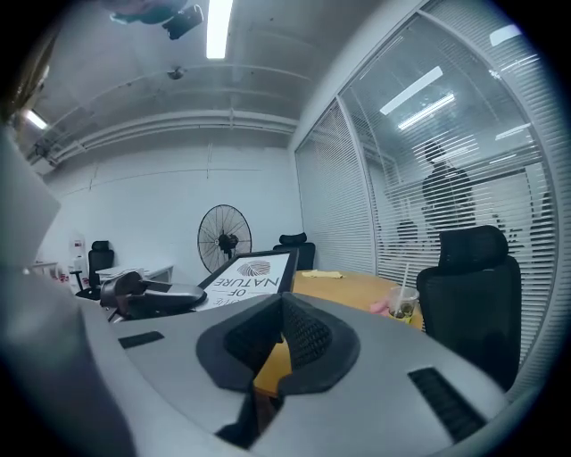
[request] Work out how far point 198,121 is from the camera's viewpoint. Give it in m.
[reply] The z-distance from the camera to point 198,121 is 1.47 meters.
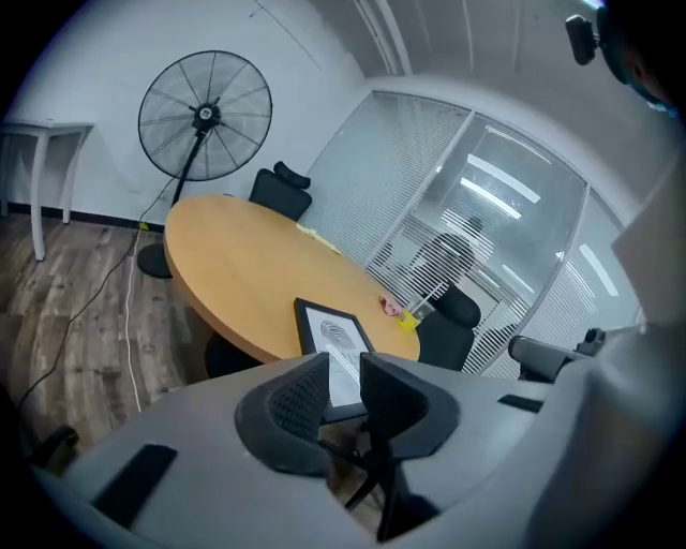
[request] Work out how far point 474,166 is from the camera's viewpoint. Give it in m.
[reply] The z-distance from the camera to point 474,166 is 0.85 meters.
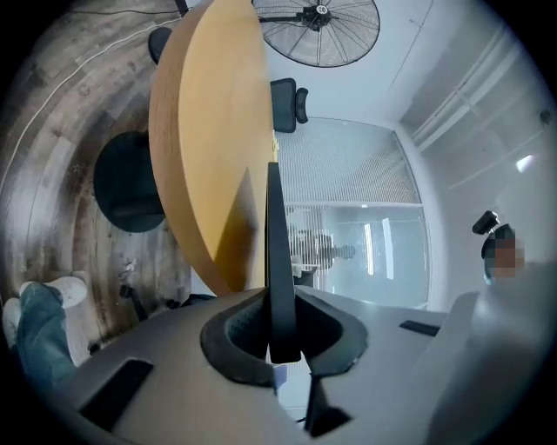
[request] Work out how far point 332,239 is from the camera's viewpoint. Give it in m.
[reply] The z-distance from the camera to point 332,239 is 1.06 meters.
